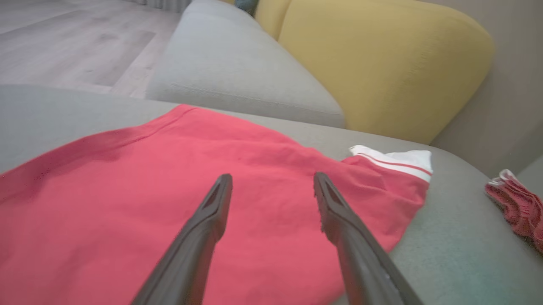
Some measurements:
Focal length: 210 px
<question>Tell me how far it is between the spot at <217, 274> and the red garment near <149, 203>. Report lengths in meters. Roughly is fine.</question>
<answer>0.08 meters</answer>
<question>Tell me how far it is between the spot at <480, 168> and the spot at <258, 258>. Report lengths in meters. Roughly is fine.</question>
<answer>0.75 meters</answer>
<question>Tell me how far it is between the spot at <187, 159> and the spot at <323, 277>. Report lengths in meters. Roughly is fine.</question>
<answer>0.17 meters</answer>
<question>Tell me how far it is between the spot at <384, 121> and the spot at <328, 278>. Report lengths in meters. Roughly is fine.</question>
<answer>0.57 meters</answer>
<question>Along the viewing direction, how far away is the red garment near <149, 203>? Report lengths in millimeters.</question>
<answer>168 millimeters</answer>
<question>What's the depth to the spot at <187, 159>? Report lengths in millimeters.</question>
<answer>222 millimeters</answer>
